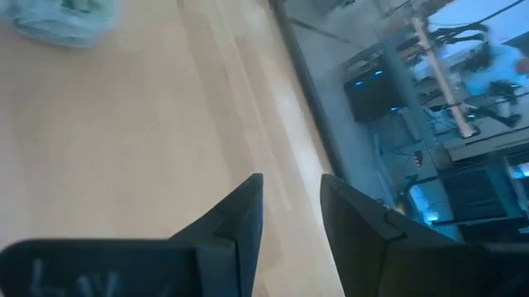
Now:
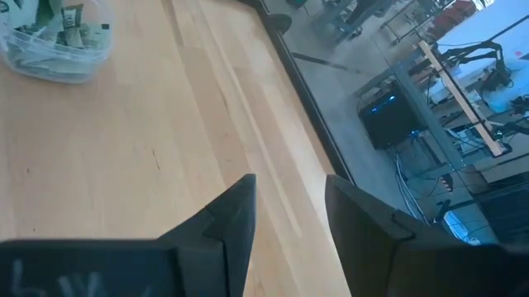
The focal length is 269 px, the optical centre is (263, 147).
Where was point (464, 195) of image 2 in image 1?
[431, 171]
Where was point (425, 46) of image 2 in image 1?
[416, 23]
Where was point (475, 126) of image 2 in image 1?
[451, 108]
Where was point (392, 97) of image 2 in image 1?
[378, 72]
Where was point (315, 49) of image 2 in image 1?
[307, 13]
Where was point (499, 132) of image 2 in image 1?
[472, 115]
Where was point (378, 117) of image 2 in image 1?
[363, 91]
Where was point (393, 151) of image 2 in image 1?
[373, 125]
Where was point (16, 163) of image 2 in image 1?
[24, 132]
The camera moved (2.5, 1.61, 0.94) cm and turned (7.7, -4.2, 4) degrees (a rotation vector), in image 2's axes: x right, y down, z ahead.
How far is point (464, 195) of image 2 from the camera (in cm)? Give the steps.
Same point in image 1: (431, 171)
Lens distortion: small
Without the rotation = (431, 171) rotated by (-7.7, 4.2, -4) degrees = (466, 197)
Shift in x = 466 − 464 = 2 px, too small to triangulate
Depth ≈ 278.8 cm
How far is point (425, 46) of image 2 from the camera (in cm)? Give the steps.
Same point in image 1: (416, 23)
Lens distortion: small
Without the rotation = (416, 23) rotated by (-7.7, 4.2, -4) degrees = (426, 50)
Shift in y = 50 − 46 = 4 px, too small to triangulate
Depth ≈ 276.4 cm
